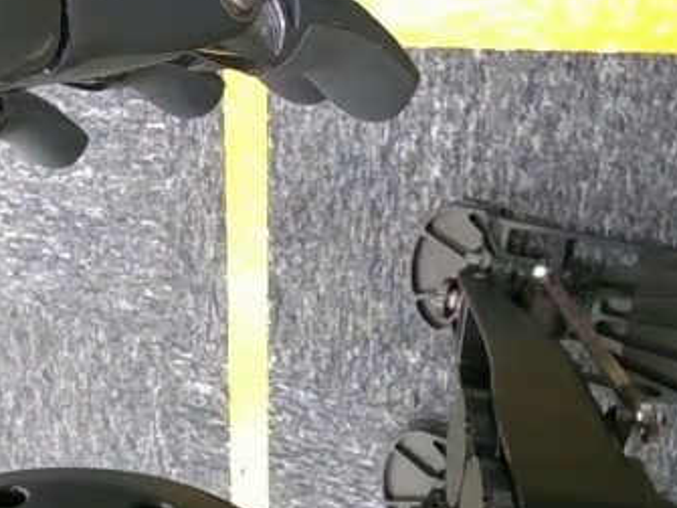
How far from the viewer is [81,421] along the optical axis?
102.6 cm

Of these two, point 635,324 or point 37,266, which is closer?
point 635,324

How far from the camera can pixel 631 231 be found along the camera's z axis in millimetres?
661

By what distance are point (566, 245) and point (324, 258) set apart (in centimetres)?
21.7

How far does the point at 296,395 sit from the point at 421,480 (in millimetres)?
143

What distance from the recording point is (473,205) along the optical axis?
707mm

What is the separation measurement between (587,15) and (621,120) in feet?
0.247

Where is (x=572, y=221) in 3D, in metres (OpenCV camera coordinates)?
(0.165, -0.022, 0.679)

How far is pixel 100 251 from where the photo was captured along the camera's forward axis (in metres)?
0.950

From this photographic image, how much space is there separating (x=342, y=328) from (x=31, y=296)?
43.9cm

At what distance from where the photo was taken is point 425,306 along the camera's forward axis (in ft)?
2.447

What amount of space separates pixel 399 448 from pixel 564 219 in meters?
0.247

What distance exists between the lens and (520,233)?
683 mm

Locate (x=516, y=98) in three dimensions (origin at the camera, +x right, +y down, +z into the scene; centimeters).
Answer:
(12.5, -11.2, 68.1)

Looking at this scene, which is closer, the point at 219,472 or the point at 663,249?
the point at 663,249

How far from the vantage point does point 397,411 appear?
794 mm

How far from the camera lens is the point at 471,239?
704 millimetres

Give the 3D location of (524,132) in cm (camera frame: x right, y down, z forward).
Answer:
(13.1, -8.7, 68.5)

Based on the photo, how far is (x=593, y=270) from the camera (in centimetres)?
65.8

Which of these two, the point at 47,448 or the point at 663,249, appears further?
the point at 47,448

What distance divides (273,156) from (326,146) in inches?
2.19
